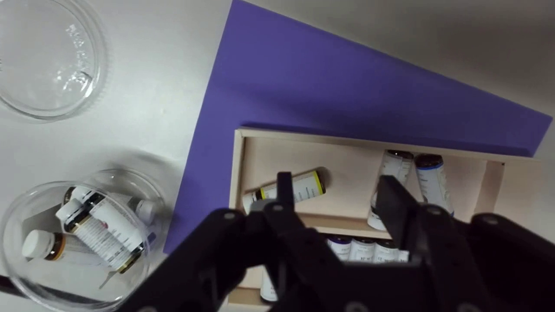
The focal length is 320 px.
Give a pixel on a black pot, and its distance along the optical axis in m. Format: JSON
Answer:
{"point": null, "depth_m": null}
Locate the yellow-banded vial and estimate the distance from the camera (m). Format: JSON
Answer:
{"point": [308, 187], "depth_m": 0.301}
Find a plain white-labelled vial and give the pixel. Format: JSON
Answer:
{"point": [397, 164]}
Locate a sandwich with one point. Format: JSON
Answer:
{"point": null}
